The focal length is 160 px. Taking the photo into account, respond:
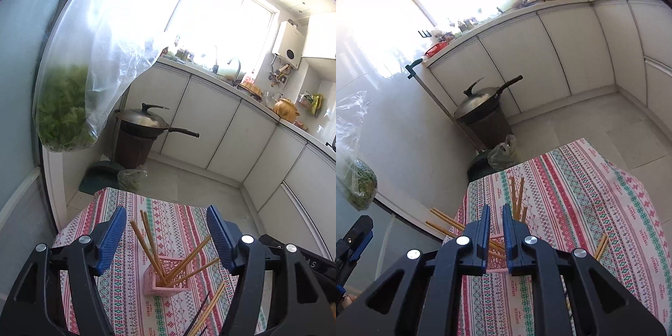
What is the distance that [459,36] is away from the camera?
1075 millimetres

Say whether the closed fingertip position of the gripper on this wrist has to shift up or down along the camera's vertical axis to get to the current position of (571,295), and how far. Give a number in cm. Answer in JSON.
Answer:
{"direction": "down", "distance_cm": 2.2}

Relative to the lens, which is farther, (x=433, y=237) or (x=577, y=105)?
(x=577, y=105)

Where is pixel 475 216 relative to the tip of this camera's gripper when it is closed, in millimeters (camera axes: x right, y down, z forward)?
(-82, 112, 344)

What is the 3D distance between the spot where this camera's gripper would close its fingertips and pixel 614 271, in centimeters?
29.4

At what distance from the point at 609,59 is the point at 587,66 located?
20.2 centimetres

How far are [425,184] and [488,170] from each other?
1.221ft

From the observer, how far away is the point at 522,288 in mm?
275

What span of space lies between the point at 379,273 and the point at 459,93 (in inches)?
43.53

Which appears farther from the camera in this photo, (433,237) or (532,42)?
(532,42)

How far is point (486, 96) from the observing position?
0.796 m

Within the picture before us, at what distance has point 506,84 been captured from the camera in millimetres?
695

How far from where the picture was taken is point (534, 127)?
3.615 feet

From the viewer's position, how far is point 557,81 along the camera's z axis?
0.932 metres

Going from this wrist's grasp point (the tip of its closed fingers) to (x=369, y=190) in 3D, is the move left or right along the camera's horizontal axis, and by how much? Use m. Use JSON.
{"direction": "left", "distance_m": 0.242}

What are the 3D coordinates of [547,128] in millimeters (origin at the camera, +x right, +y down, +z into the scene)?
(294, -266, 1029)

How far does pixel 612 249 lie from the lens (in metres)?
0.242

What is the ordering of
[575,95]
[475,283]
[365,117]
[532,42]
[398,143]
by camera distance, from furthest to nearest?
[575,95], [532,42], [398,143], [365,117], [475,283]

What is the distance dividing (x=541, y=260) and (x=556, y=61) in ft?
3.612

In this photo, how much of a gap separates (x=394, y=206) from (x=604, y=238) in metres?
0.541

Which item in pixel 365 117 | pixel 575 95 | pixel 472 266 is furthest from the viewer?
pixel 575 95

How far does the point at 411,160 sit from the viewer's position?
1.983 feet

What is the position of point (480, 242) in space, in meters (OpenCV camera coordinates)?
(-0.013, 0.042, 0.082)

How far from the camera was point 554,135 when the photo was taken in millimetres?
950

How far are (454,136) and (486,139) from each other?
20.5 centimetres

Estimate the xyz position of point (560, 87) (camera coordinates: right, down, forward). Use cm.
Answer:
(40.0, -56.2, 95.8)
